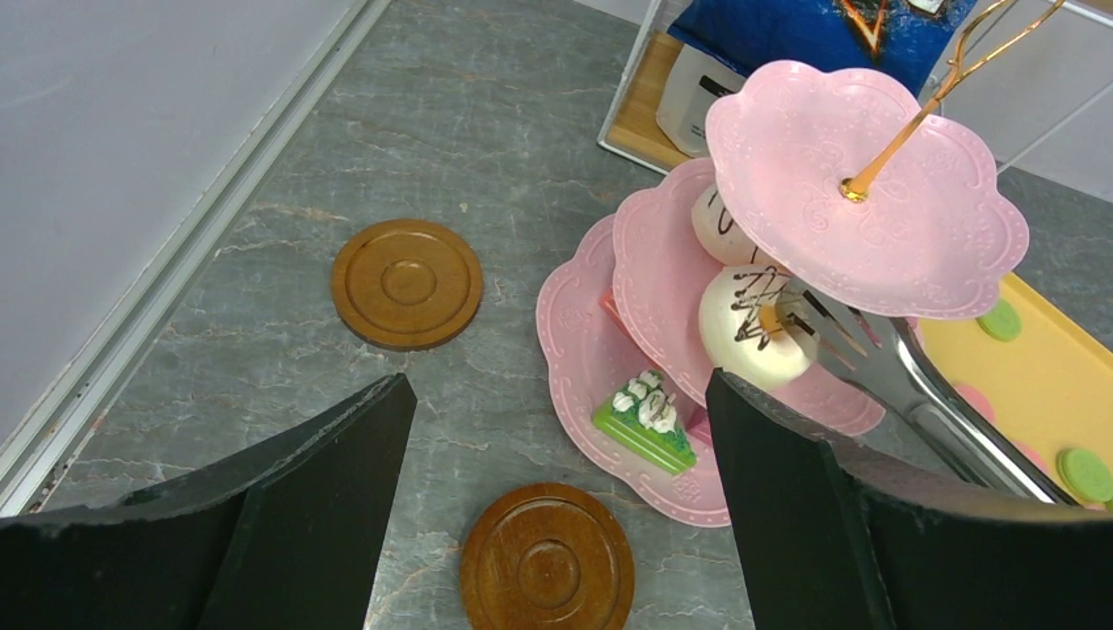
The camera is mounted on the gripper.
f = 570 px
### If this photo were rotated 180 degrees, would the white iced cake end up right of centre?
No.

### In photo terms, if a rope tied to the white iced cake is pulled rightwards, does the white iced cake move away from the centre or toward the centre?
Away from the centre.

